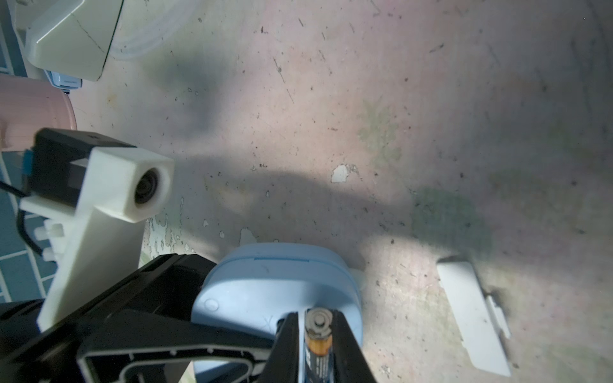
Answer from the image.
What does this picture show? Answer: It shows a black gripper holding a slim object with a metallic top above a pale blue object on a scuffed, pinkish surface.
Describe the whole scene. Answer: A black gripper reaches in from the bottom of the view over a worn, pale pinkish surface with scratches and stains, and a slim object with a metallic top and an orange part is between its fingers. A rounded pale blue object lies beneath the gripper, and a flat white piece lies to the right. On the left there is a white mount with a small camera-like part, and a few other objects sit near the top left corner.
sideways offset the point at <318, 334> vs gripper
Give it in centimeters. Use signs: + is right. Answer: 0.3
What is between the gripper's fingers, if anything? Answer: A slim object with a metallic top and an orange part
